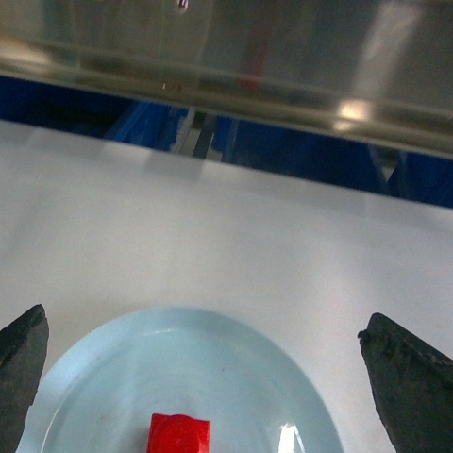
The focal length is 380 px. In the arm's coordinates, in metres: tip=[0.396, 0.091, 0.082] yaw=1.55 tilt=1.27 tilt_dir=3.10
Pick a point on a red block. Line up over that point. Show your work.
Red block: pixel (178, 433)
Spot straight below the gripper: (181, 428)
Error right in the image ≈ -0.001 m
Error up in the image ≈ -0.002 m
Image right, in the arm's axes = (cos(yaw), sin(yaw)) = (cos(1.55), sin(1.55)) = (0.021, 1.000)
Image up, in the arm's axes = (-sin(yaw), cos(yaw)) = (-1.000, 0.021)
Move = error right × image right + error up × image up = -0.001 × (0.021, 1.000) + (-0.002) × (-1.000, 0.021) = (0.002, -0.001) m
Goal = tip + move = (0.396, 0.091) + (0.002, -0.001) = (0.398, 0.090) m
Distance to move = √(0.002² + (-0.001)²) = 0.002 m
Lined up before moving (within 0.02 m)? 0.002 < 0.02, so yes
